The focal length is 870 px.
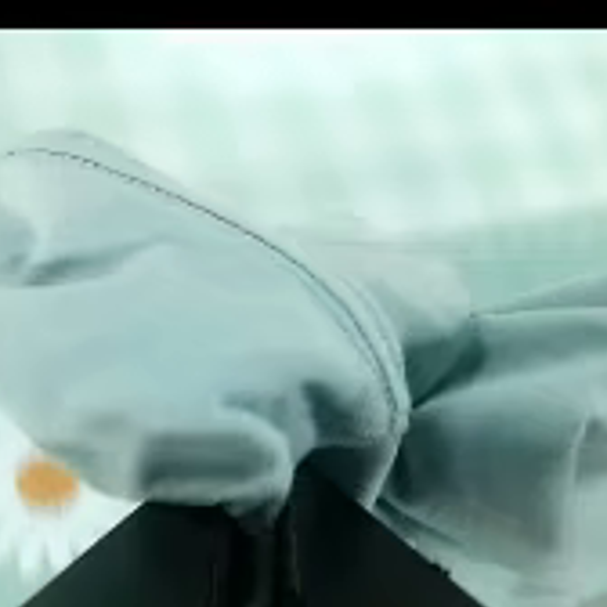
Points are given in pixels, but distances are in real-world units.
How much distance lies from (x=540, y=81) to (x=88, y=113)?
379 mm

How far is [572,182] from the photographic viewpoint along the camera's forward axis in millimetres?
736

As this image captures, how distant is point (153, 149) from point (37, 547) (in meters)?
0.290

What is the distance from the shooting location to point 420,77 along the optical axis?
0.733 m

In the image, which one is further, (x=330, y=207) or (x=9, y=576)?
(x=330, y=207)

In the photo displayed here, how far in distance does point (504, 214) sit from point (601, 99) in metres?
0.151

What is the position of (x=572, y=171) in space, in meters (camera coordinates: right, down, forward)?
(0.223, -0.109, 0.737)

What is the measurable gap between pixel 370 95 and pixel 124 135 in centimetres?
21.1

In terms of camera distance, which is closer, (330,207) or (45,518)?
(45,518)

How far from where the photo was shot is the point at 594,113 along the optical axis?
2.488 ft

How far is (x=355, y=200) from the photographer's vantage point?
674mm

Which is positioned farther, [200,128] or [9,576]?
[200,128]

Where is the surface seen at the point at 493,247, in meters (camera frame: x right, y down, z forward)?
(0.150, -0.044, 0.697)

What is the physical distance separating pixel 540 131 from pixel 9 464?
1.623 feet

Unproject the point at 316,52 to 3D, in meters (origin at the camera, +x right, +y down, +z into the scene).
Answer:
(0.010, -0.204, 0.718)

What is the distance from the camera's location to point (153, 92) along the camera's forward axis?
0.658m

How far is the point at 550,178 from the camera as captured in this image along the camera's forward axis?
0.732 meters

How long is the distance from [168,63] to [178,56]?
1.2 cm

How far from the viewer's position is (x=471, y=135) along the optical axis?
0.734m

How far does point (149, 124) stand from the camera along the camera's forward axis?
0.646 meters

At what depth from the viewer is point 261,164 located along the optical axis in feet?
2.171
